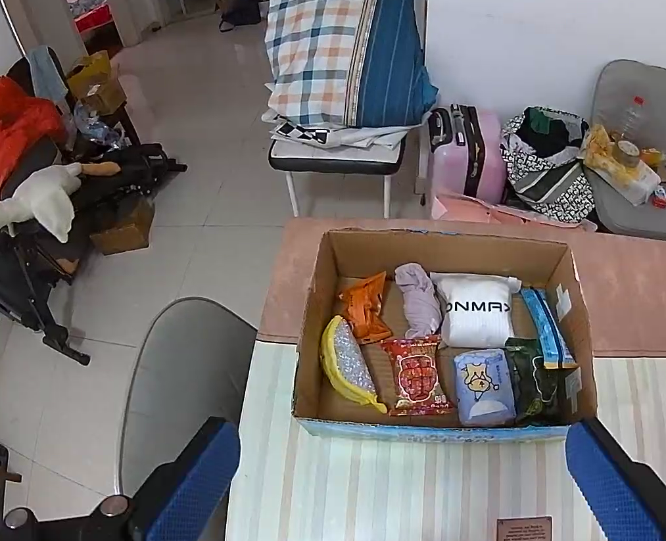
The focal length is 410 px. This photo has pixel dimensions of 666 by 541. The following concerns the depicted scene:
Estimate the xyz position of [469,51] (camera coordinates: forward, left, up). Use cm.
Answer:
(109.4, -39.9, 70.6)

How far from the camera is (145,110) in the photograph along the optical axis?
2513 millimetres

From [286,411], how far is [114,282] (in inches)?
57.44

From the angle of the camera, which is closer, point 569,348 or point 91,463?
point 569,348

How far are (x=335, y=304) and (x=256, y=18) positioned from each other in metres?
3.50

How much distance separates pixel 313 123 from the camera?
1212 millimetres

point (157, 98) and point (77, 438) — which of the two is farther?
point (157, 98)

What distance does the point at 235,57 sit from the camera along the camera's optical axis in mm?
2737

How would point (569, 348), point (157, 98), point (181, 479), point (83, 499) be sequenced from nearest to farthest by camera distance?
point (181, 479), point (569, 348), point (83, 499), point (157, 98)

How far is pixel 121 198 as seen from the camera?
176.6 cm

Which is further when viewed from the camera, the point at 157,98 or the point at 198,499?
the point at 157,98

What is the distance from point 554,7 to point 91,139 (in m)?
1.96

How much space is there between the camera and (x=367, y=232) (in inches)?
20.71

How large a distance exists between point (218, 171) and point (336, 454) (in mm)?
1729

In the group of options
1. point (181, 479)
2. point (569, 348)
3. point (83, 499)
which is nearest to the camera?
point (181, 479)

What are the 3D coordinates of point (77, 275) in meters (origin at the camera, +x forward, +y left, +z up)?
(1.697, 1.263, 0.004)

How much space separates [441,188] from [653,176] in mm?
700

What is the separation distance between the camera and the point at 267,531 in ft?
1.40

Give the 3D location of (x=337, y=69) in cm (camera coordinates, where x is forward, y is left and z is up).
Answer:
(112.3, 0.6, 61.1)

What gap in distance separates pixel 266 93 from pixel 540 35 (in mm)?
1738

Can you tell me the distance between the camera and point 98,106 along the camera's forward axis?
1.67 metres

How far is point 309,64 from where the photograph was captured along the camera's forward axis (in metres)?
1.14

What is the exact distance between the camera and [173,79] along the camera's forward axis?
2716 millimetres
